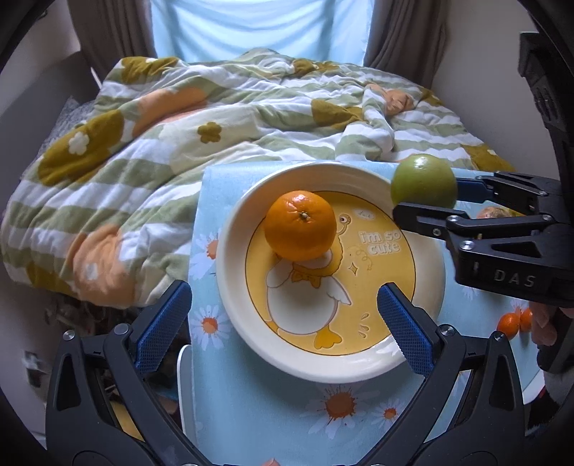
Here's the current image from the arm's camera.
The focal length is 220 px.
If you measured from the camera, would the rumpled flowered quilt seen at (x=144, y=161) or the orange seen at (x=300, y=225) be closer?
the orange

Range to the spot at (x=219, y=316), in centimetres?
17.1 centimetres or so.

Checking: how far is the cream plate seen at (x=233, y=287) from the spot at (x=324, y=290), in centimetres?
About 7.6 centimetres apart.

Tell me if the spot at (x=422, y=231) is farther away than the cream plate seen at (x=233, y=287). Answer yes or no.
No

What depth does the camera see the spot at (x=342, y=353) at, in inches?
5.9 inches, roughly.

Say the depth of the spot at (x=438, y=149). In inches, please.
It's 22.5 inches away.

